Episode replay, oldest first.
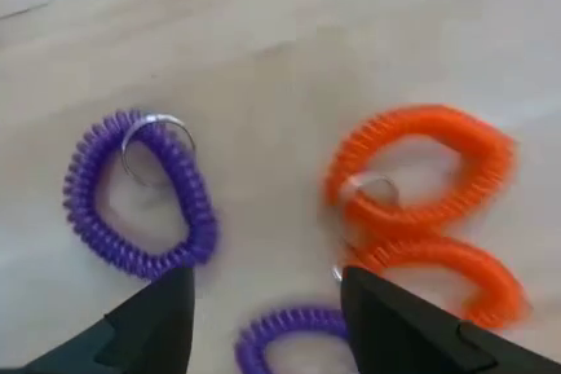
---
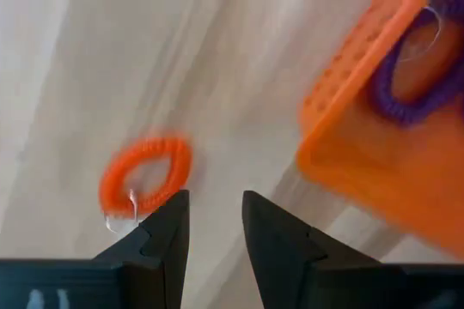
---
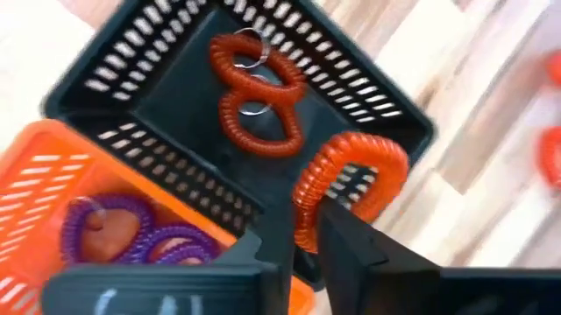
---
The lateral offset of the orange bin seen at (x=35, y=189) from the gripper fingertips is 13.8 cm to the left.
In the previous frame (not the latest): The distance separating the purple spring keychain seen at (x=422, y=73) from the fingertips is 10.8 cm.
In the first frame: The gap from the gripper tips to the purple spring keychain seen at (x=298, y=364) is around 6.5 cm.
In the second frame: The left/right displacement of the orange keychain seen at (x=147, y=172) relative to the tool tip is 3.9 cm to the left.
